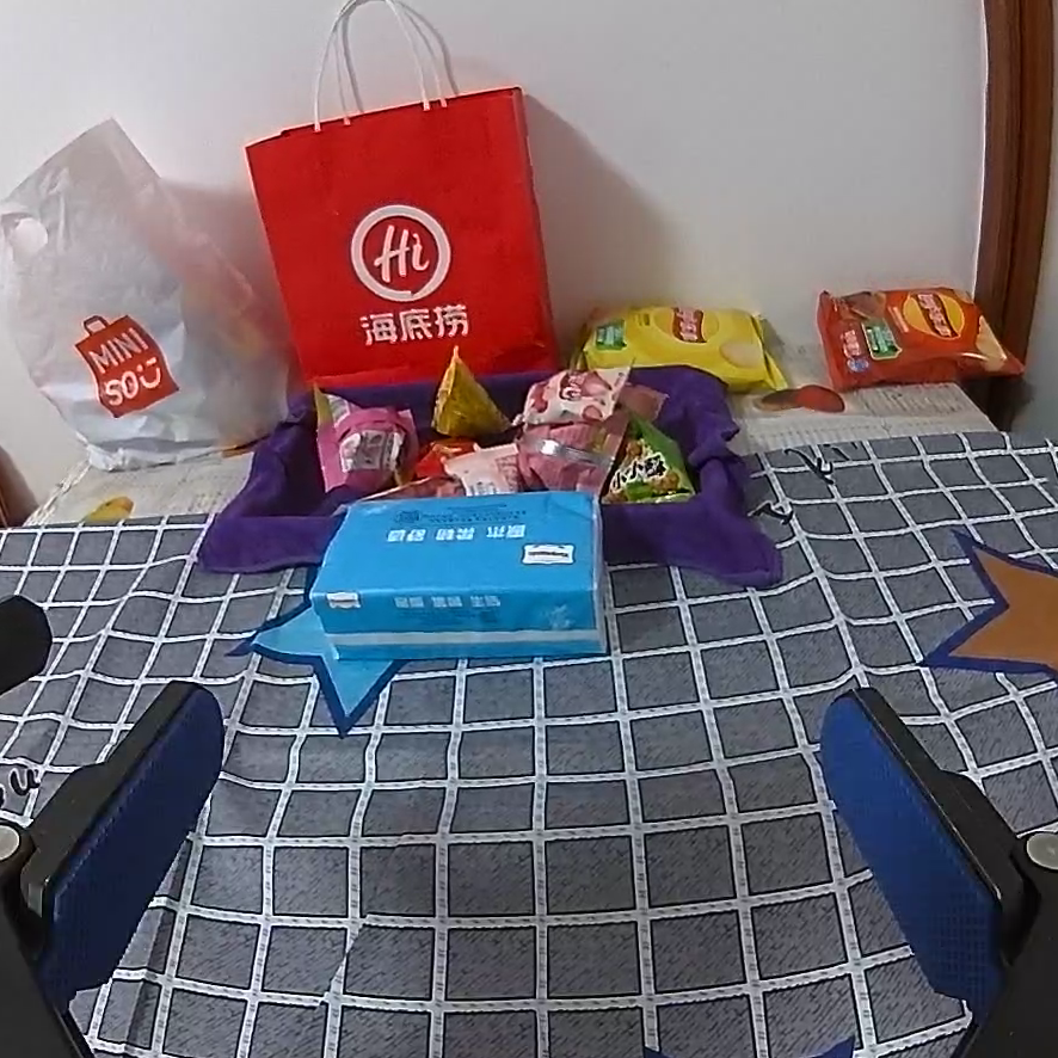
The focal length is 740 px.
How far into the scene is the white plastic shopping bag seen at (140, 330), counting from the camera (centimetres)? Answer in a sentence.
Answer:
The z-distance from the camera to the white plastic shopping bag seen at (140, 330) is 57.8 centimetres.
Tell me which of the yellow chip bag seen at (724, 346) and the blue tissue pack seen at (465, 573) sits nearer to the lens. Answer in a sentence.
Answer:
Looking at the yellow chip bag seen at (724, 346) and the blue tissue pack seen at (465, 573), what sits nearer the lens is the blue tissue pack.
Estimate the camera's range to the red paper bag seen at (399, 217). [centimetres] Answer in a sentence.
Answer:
Looking through the camera, the red paper bag seen at (399, 217) is about 56.8 centimetres away.
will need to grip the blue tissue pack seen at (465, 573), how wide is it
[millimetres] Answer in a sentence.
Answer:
The real width of the blue tissue pack seen at (465, 573) is roughly 92 millimetres.
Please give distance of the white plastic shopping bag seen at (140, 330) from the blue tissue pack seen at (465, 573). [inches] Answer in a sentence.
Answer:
Measured point to point, the white plastic shopping bag seen at (140, 330) and the blue tissue pack seen at (465, 573) are 16.0 inches apart.
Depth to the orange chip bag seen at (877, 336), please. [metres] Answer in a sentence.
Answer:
The range from the camera to the orange chip bag seen at (877, 336) is 0.617 metres.
